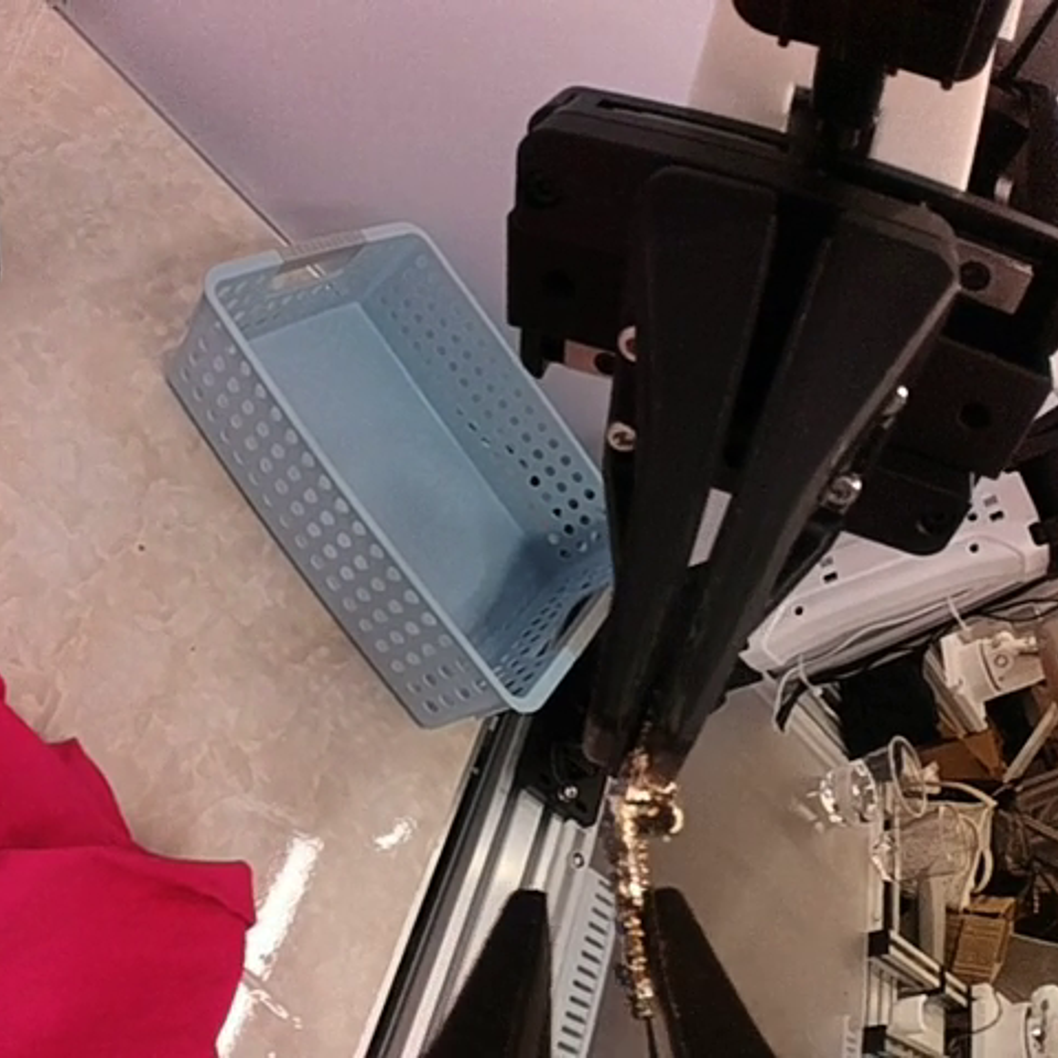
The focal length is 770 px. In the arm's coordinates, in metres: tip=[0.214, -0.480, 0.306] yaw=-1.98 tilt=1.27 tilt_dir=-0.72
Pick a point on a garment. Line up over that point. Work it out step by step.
Garment: pixel (34, 935)
Spot straight below the gripper: (129, 959)
Gap right in the picture ~ -0.039 m
Gap up in the picture ~ -0.004 m
Picture right, in the arm's axes = (cos(yaw), sin(yaw)) = (cos(-1.98), sin(-1.98)) = (-0.398, -0.917)
Picture up, in the arm's axes = (-sin(yaw), cos(yaw)) = (0.917, -0.398)
Move = gap right * picture right + gap up * picture up = -0.039 * (-0.398, -0.917) + (-0.004) * (0.917, -0.398) = (0.012, 0.037) m
Goal = tip + move = (0.214, -0.480) + (0.012, 0.037) = (0.226, -0.443) m
Length of the move = sqrt(0.012**2 + 0.037**2) = 0.039 m
Lined up before moving (within 0.02 m)? 0.039 >= 0.02, so no
